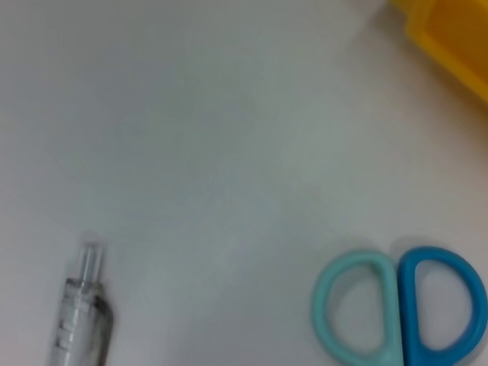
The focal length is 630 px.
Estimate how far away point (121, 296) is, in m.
0.192
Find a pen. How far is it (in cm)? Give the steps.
Location: (80, 347)
Opposite edges: (57, 324), (110, 335)
Size in pixels = √((110 - 57)² + (335 - 324)²) = 54 px
Physical size ≈ 1.6 cm
Distance from the camera = focal length · physical size / size in pixels = 630 · 1.6 / 54 = 18.7 cm
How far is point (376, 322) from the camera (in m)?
0.190
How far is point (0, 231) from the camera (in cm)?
19.5
